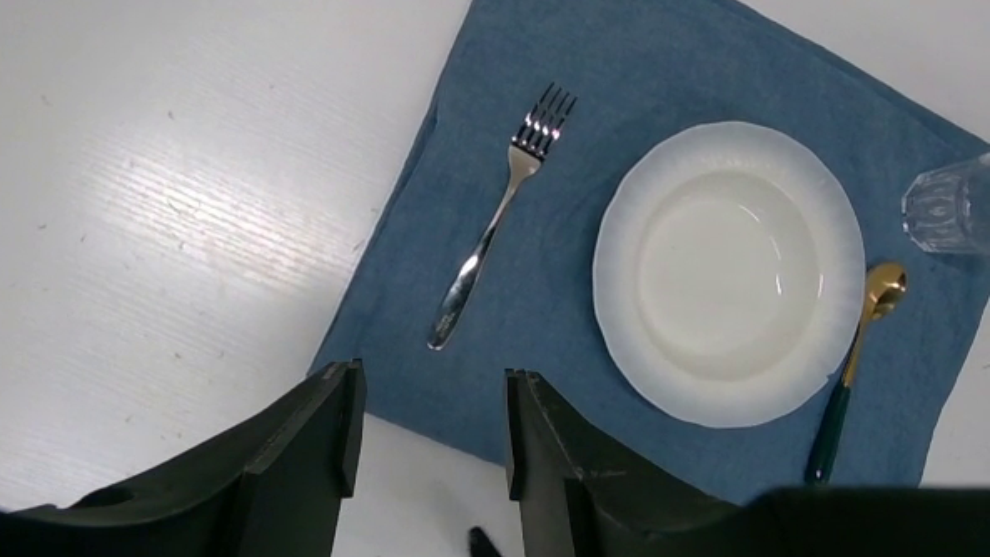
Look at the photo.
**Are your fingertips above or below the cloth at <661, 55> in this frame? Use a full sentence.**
The fingertips appear below the cloth at <661, 55> in the frame.

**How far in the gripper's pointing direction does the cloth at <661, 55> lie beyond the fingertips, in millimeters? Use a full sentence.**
The forward offset of the cloth at <661, 55> from the gripper's fingertips along the gripper's axis is 349 mm.

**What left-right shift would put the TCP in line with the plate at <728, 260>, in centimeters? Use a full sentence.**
Seen from the wrist camera, the plate at <728, 260> is offset from the fingertips by 20 cm right.

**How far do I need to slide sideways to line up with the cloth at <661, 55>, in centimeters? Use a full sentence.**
Laterally, the cloth at <661, 55> lies away from the gripper tips by 15 cm right.

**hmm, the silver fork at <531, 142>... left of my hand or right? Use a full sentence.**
In the photo, the silver fork at <531, 142> is found to the right of the gripper.

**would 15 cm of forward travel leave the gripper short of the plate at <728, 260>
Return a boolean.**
true

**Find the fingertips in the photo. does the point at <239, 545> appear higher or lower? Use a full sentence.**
In the photo, the point at <239, 545> appears lower than the fingertips.

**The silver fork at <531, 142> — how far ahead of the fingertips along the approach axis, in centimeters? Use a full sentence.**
Along where the gripper points, the separation between its tips and the silver fork at <531, 142> is 29 cm.

